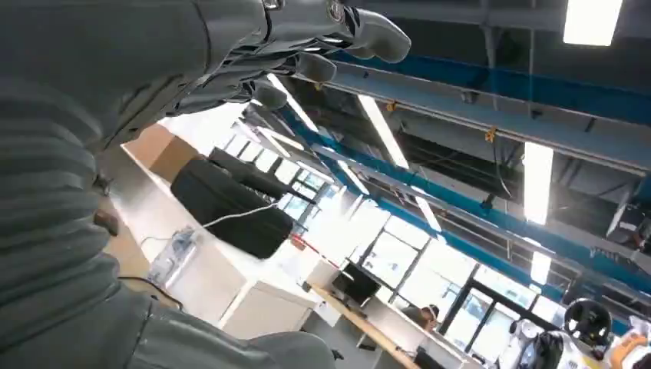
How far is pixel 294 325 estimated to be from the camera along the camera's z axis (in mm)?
722
